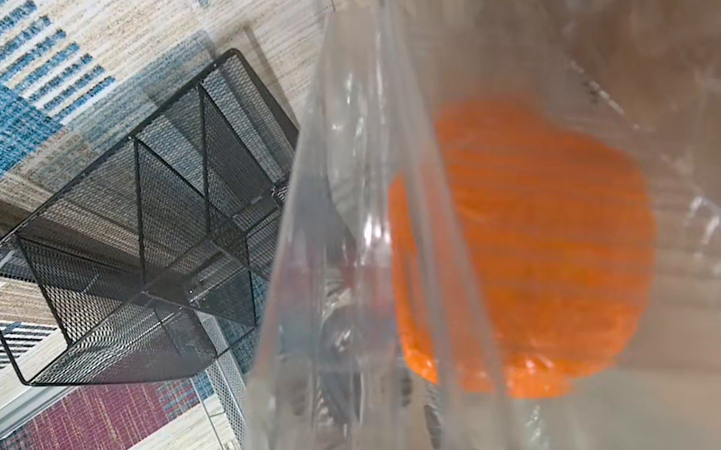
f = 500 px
the spot at (118, 233)/the spot at (40, 21) farther from lens: The spot at (118, 233).
the spot at (191, 427)/the spot at (87, 170) farther from lens: The spot at (191, 427).
the spot at (143, 372)/the spot at (74, 107) farther from lens: The spot at (143, 372).
distance camera to the spot at (611, 34): 14.5 centimetres.
d(the spot at (191, 427), the spot at (118, 233)): 37.5 centimetres.
range the spot at (87, 170) to the spot at (74, 107): 4.9 centimetres.
